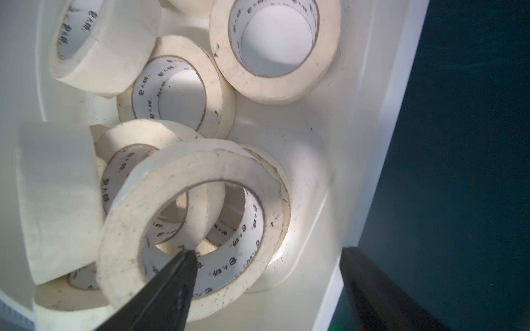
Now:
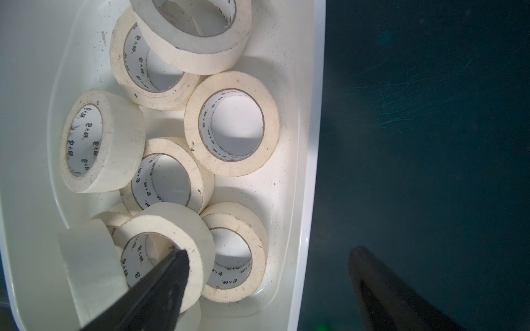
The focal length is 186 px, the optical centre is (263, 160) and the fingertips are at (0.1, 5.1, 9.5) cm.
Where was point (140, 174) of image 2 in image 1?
[145, 86]
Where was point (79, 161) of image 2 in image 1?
[71, 47]
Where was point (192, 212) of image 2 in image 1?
[203, 137]
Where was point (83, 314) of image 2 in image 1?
[30, 222]
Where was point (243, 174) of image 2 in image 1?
[278, 96]
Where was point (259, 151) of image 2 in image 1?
[305, 67]
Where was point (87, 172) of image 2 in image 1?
[76, 52]
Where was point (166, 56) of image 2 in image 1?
out of view
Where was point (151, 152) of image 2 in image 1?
[162, 53]
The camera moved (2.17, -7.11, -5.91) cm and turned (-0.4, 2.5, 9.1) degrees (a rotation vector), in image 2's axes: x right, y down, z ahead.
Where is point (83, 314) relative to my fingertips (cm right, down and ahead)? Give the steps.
In image 1: (30, 222)
Lens distortion: small
Without the rotation = (30, 222) rotated by (0.4, -2.5, -9.1) degrees = (22, 263)
Shift in x = 22 - 83 = -61 px
Pixels from centre = 22 - 263 = -241 px
Depth = (focal length * move right - pixels from centre * move ahead) / shift = (186 * 2.17 - (-241) * (-5.91)) / (-61) = (403.62 - 1424.31) / (-61) = -1020.69 / (-61) = 16.7 cm
Right of the camera ≈ -16.2 cm
Down from the camera ≈ 12.9 cm
From the fingertips = (right, down, depth) - fingertips = (-16.2, 12.9, 16.7) - (0.1, 5.1, 9.5) = (-16.3, 7.8, 7.2) cm
Would the fingertips close on that exact spot? no
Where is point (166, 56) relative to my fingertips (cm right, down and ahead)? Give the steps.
In image 1: out of view, so can't triangulate
Estimated depth ≈ 19.2 cm
Right of the camera ≈ -10.1 cm
Down from the camera ≈ -10.0 cm
From the fingertips = (right, down, depth) - fingertips = (-10.1, -10.0, 19.2) - (0.1, 5.1, 9.5) = (-10.2, -15.1, 9.7) cm
Would the fingertips close on that exact spot? no
